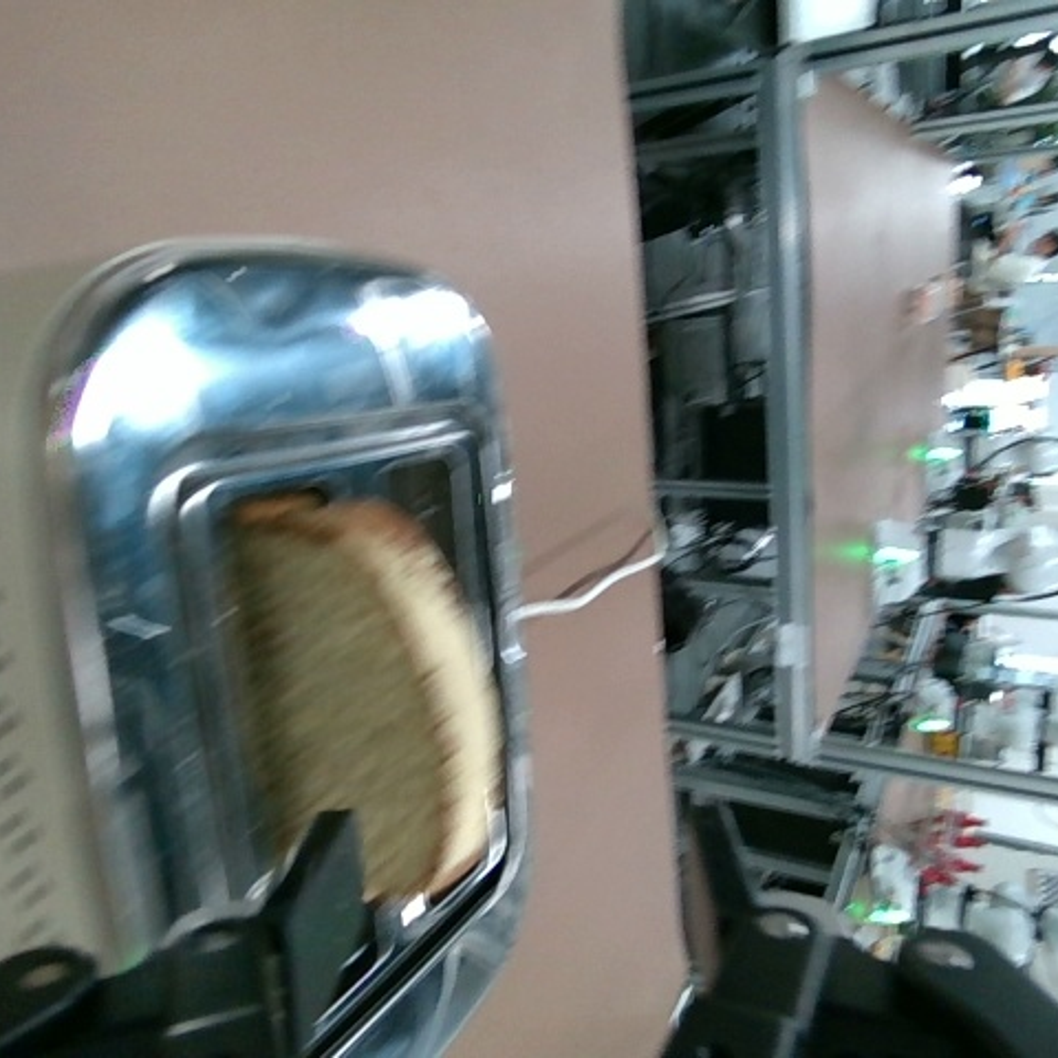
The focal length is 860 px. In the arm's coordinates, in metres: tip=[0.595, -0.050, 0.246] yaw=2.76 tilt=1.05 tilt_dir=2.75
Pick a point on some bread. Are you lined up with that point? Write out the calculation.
Bread: at (371, 721)
Where the gripper would land if lowered straight down: (260, 769)
Offset right in the picture: about 0.013 m
Offset up in the picture: about 0.011 m
Picture right, in the arm's axes = (cos(yaw), sin(yaw)) = (cos(2.76), sin(2.76)) = (-0.928, 0.372)
Picture up, in the arm's axes = (-sin(yaw), cos(yaw)) = (-0.372, -0.928)
Move = offset right * picture right + offset up * picture up = 0.013 * (-0.928, 0.372) + 0.011 * (-0.372, -0.928) = (-0.016, -0.005) m
Goal = tip + move = (0.595, -0.050) + (-0.016, -0.005) = (0.579, -0.055) m
Length of the move = sqrt((-0.016)^2 + (-0.005)^2) = 0.017 m
Lined up (within 0.02 m)? 0.017 < 0.02, so yes
